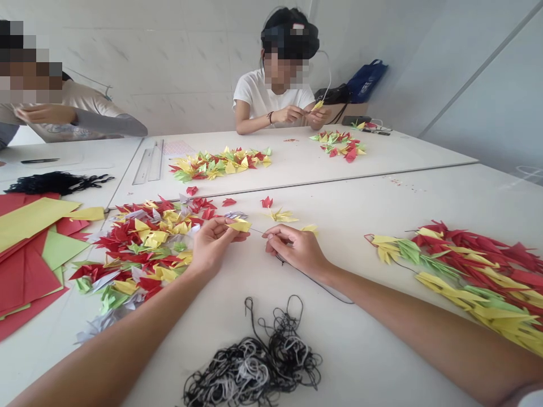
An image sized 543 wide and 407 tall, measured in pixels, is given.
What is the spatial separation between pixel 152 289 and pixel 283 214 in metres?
0.30

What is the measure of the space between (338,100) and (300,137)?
1.25 meters

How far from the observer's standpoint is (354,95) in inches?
65.37

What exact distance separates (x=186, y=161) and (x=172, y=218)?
0.29 metres

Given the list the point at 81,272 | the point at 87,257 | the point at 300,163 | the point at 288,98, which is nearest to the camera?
the point at 81,272

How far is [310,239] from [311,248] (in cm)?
2.0

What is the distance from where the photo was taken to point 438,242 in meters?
0.38

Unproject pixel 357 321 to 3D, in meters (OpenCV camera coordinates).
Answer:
(0.122, 0.228, 0.272)

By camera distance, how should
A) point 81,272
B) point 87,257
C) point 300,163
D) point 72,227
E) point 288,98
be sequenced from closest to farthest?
point 81,272, point 87,257, point 72,227, point 300,163, point 288,98

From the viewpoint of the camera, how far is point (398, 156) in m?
0.72

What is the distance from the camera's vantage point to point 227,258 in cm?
33.1

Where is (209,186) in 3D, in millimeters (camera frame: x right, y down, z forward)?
(-177, -63, 492)

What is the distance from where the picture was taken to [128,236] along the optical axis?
0.32 meters

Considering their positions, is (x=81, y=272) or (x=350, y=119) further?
(x=350, y=119)

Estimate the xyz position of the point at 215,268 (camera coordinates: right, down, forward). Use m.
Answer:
(-0.091, 0.139, 0.279)

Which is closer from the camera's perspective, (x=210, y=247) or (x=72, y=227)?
(x=210, y=247)

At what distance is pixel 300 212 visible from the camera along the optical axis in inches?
17.69

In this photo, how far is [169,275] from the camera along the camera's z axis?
0.28 metres

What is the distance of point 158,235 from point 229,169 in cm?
33.7

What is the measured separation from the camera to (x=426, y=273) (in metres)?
0.34

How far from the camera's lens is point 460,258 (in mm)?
356

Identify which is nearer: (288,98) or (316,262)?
(316,262)

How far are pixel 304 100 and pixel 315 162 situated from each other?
1.744 feet
